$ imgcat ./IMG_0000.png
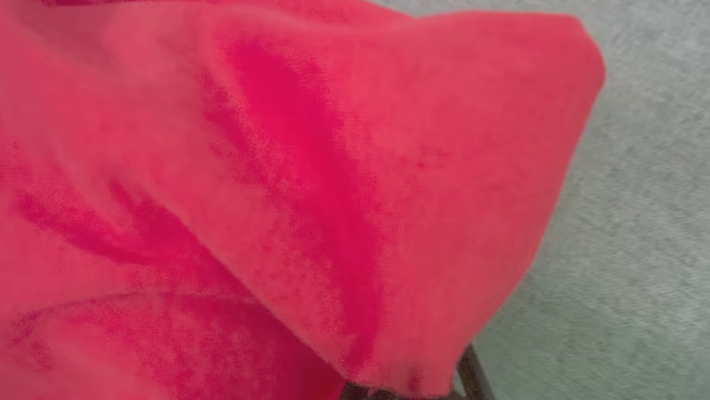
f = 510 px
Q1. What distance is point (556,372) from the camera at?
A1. 12.0 cm.

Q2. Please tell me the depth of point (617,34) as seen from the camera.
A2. 14.3 cm.

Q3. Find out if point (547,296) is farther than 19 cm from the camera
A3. No.

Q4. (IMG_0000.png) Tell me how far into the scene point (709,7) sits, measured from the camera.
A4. 14.1 cm.

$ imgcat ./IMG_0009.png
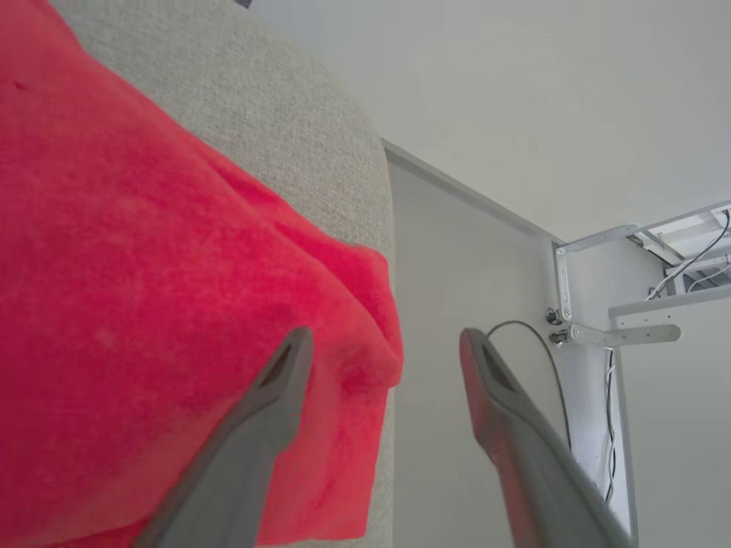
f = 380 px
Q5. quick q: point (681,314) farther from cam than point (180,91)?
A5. Yes.

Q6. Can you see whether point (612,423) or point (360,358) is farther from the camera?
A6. Point (612,423).

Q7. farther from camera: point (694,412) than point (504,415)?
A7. Yes.

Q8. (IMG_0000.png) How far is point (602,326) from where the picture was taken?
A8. 12.0 cm.

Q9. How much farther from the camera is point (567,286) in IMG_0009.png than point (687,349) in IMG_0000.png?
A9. 48.9 cm.

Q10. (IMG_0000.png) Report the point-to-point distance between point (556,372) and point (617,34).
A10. 9.7 cm.

